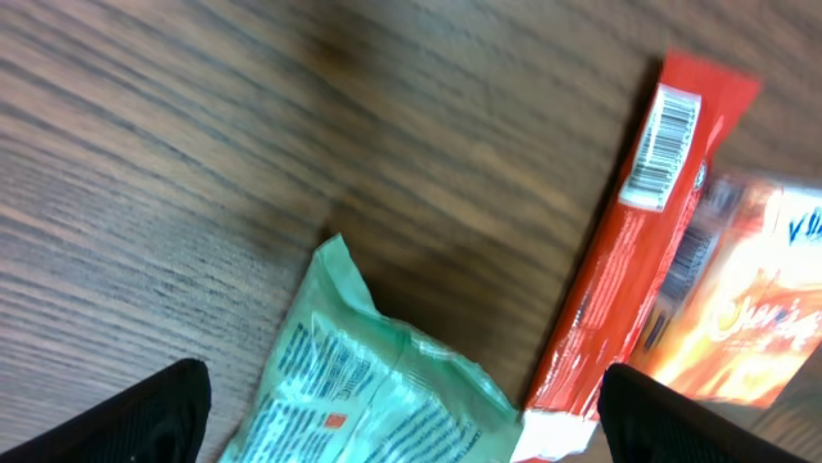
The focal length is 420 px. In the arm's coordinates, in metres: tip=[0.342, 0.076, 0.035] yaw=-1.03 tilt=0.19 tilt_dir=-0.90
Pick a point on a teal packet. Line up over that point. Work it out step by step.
Teal packet: at (373, 396)
Where the gripper would land: (395, 339)
Gap right in the picture ~ -0.007 m
Gap up in the picture ~ -0.019 m
Picture right, in the arm's axes = (cos(yaw), sin(yaw)) = (cos(-1.03), sin(-1.03)) = (0.515, -0.857)
Picture up, in the arm's axes = (-sin(yaw), cos(yaw)) = (0.857, 0.515)
Move = gap right * picture right + gap up * picture up = -0.007 * (0.515, -0.857) + (-0.019) * (0.857, 0.515) = (-0.020, -0.004) m
Target = tip + move = (0.342, 0.076) + (-0.020, -0.004) = (0.322, 0.072) m
Length of the move = sqrt((-0.020)**2 + (-0.004)**2) = 0.02040 m
Lined up before the move (within 0.02 m)? 0.02040 >= 0.02, so no
